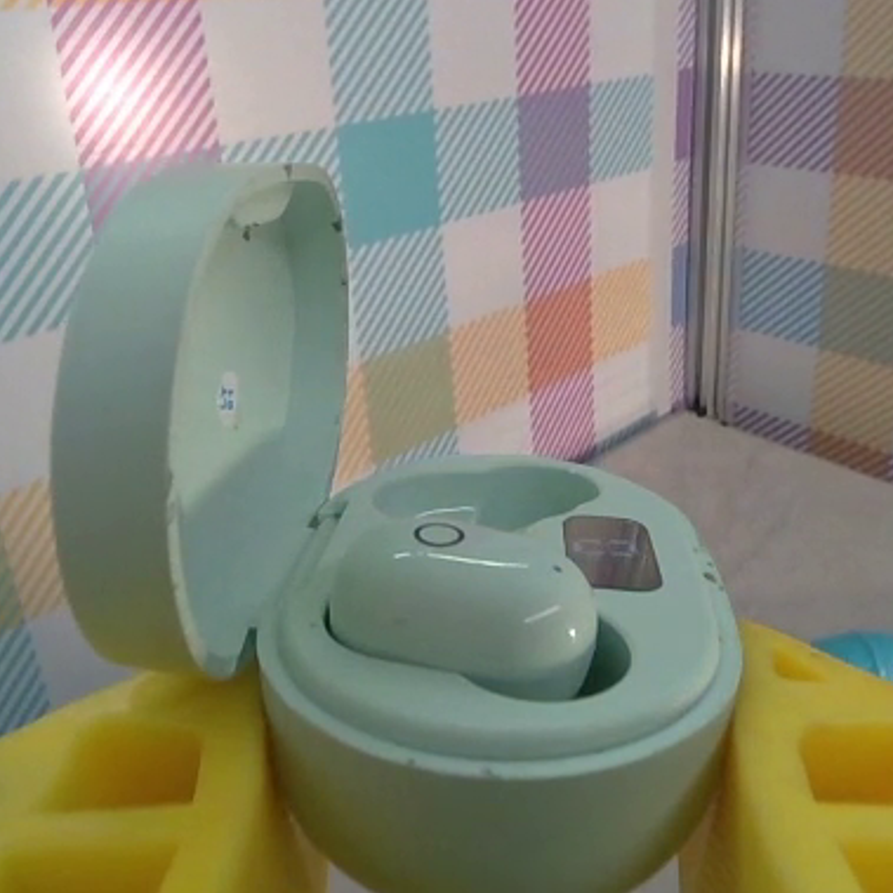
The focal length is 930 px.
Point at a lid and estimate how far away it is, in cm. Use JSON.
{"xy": [206, 415], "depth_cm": 8.6}
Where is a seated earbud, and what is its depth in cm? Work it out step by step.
Location: (462, 620)
Endpoints: (342, 560), (593, 632)
Span in the image = √((593 − 342)² + (632 − 560)²) = 261 px
Physical span ≈ 2.0 cm
Depth = focal length × physical span ÷ span in the image = 930 × 2.0 ÷ 261 = 7.1 cm
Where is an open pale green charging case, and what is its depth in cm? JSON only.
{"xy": [507, 722], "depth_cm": 6.0}
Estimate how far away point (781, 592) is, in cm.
68.1
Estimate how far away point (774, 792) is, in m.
0.061
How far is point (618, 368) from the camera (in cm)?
92.8
